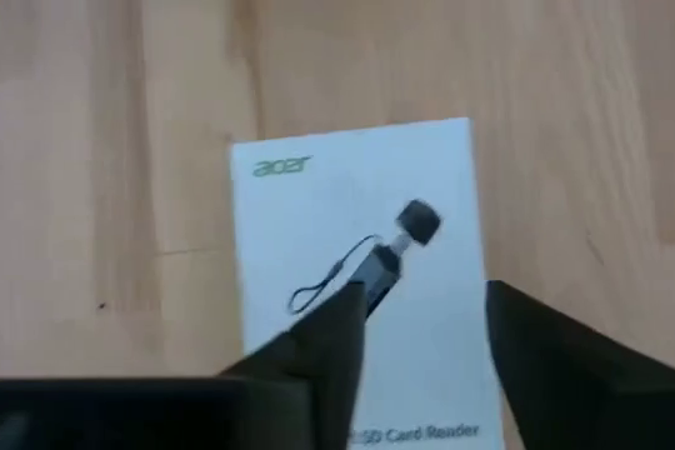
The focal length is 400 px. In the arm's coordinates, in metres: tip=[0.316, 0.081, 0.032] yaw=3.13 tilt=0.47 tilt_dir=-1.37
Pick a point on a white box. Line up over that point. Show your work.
White box: pixel (329, 213)
Going straight down, the gripper lands at: (425, 288)
Error right in the image ≈ -0.033 m
Error up in the image ≈ 0.026 m
Image right, in the arm's axes = (cos(yaw), sin(yaw)) = (cos(3.13), sin(3.13)) = (-1.000, 0.012)
Image up, in the arm's axes = (-sin(yaw), cos(yaw)) = (-0.012, -1.000)
Move = error right × image right + error up × image up = -0.033 × (-1.000, 0.012) + 0.026 × (-0.012, -1.000) = (0.033, -0.026) m
Target = tip + move = (0.316, 0.081) + (0.033, -0.026) = (0.349, 0.055) m
Length of the move = √(0.033² + (-0.026)²) = 0.042 m
Lined up before the move (within 0.02 m)? 0.042 ≥ 0.02, so no
